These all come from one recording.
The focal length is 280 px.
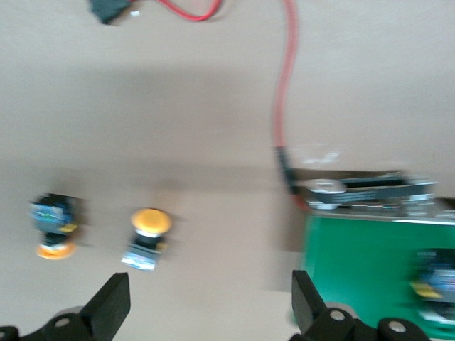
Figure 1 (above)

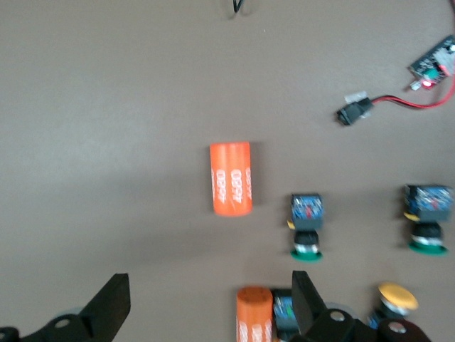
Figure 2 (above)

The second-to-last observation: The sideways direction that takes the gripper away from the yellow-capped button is right.
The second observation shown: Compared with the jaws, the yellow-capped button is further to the right in the image.
